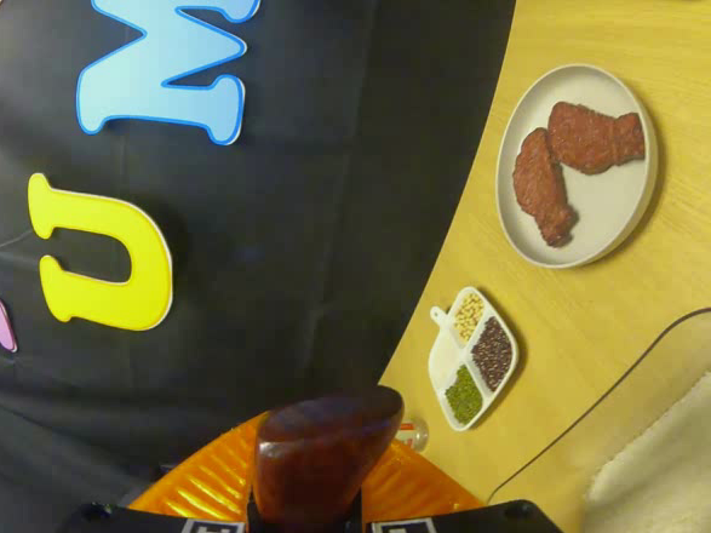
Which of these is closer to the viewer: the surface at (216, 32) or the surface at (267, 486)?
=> The surface at (267, 486).
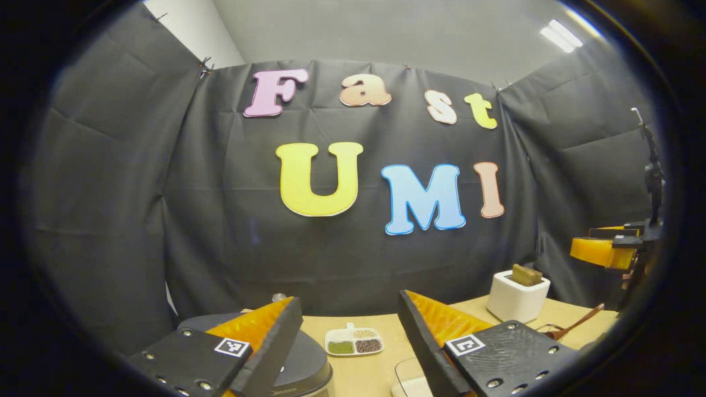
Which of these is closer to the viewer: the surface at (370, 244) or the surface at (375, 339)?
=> The surface at (375, 339).
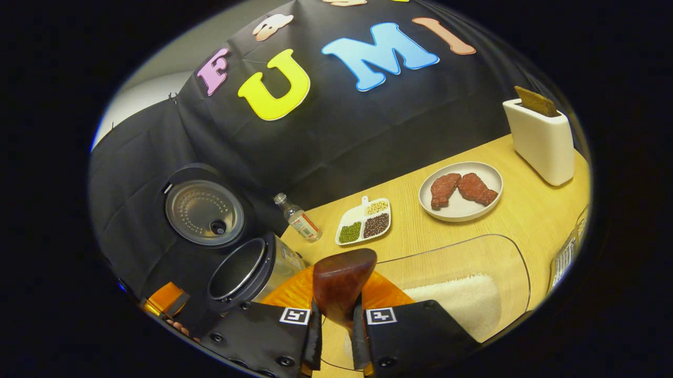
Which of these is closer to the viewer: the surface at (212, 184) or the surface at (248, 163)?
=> The surface at (212, 184).
